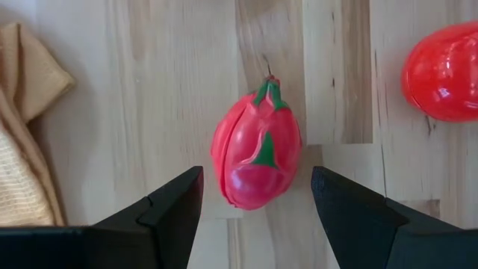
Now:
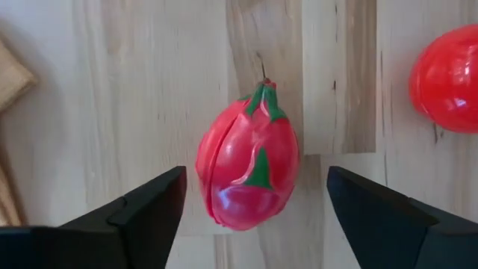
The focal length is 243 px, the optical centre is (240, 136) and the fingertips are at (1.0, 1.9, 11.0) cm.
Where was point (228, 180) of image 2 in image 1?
[238, 160]
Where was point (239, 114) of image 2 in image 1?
[247, 105]
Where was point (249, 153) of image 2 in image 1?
[256, 136]
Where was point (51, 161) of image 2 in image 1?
[85, 152]
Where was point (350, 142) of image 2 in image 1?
[349, 134]
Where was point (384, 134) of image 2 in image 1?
[380, 127]
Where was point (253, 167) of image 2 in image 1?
[260, 148]
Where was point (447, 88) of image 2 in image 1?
[433, 82]
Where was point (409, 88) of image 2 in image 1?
[401, 84]
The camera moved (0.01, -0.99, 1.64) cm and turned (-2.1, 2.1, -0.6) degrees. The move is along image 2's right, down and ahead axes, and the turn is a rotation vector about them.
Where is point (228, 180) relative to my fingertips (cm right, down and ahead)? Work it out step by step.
Match in image 1: (238, 160)
Lens distortion: small
Corrected for the turn = (238, 160) rotated by (2.1, -2.1, 0.6) degrees = (229, 151)
Parallax in y = 151 - 180 = -29 px
Pixels from centre = 151 - 136 = 15 px
Depth = (focal length · move down - pixels from centre · move ahead) / parallax = (243 · (-0.99) - 15 · 1.64) / (-29) = (-240.57 - 24.6) / (-29) = -265.17 / (-29) = 9.1 cm
Right of the camera = (x - centre x) · depth / focal length = (228 - 240) · 9.1 / 243 = -0.4 cm
Down from the camera = (y - centre y) · depth / focal length = (180 - 136) · 9.1 / 243 = 1.6 cm
Offset = (right, down, depth) - fingertips = (-0.4, 1.6, 9.1) - (1.0, 1.9, 11.0) = (-1.4, -0.3, -1.9) cm
If I closed now, would that point be between the fingertips? yes
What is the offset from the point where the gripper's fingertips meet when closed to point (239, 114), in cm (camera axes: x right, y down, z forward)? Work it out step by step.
Match in image 1: (247, 105)
Lens distortion: small
Corrected for the turn = (247, 105) rotated by (2.1, -2.1, 0.6) degrees = (238, 96)
Parallax in y = 96 - 114 = -18 px
Pixels from centre = 96 - 136 = -40 px
Depth = (focal length · move down - pixels from centre · move ahead) / parallax = (243 · (-0.99) - (-40) · 1.64) / (-18) = (-240.57 - (-65.6)) / (-18) = -174.97 / (-18) = 9.7 cm
Right of the camera = (x - centre x) · depth / focal length = (239 - 240) · 9.7 / 243 = 0.0 cm
Down from the camera = (y - centre y) · depth / focal length = (114 - 136) · 9.7 / 243 = -0.9 cm
Offset = (right, down, depth) - fingertips = (0.0, -0.9, 9.7) - (1.0, 1.9, 11.0) = (-1.0, -2.8, -1.3) cm
If I closed now, would that point be between the fingertips? no
